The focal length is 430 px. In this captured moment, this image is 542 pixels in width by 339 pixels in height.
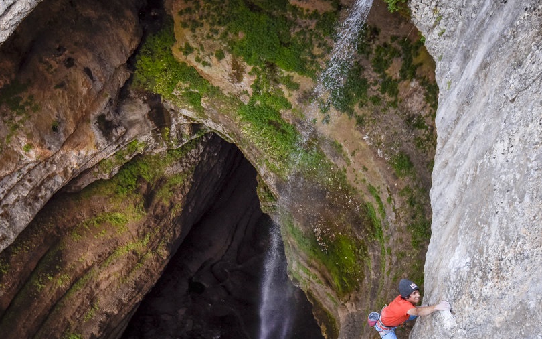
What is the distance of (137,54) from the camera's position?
35.1ft

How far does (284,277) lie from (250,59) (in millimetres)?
9419

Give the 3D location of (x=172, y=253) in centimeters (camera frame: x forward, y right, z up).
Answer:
(1466, -347, -294)

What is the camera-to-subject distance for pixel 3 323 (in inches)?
407

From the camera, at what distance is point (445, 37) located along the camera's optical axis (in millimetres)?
6291

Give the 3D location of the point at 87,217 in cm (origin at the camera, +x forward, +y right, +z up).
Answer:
(1199, -536, -139)

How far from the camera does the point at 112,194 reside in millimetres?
12202

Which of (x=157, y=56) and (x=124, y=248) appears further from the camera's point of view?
(x=124, y=248)

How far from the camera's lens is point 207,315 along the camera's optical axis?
16159 millimetres

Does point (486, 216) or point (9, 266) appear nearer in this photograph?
point (486, 216)

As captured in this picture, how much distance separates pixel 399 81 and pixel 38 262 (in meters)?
10.1

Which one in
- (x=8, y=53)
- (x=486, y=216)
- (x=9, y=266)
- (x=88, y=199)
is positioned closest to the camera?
(x=486, y=216)

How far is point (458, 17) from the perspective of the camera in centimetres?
595

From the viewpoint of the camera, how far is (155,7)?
1059cm

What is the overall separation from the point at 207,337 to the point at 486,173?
13588 mm

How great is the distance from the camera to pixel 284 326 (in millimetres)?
15950

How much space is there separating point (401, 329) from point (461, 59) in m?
4.24

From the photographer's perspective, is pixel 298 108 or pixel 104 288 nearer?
pixel 298 108

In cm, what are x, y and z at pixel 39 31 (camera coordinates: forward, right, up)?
(888, -497, 296)

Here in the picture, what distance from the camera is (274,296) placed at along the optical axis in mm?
16668

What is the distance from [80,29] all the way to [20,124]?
8.22 ft

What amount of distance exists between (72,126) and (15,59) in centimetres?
182

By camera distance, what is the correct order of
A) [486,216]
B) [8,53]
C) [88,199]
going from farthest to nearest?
[88,199], [8,53], [486,216]
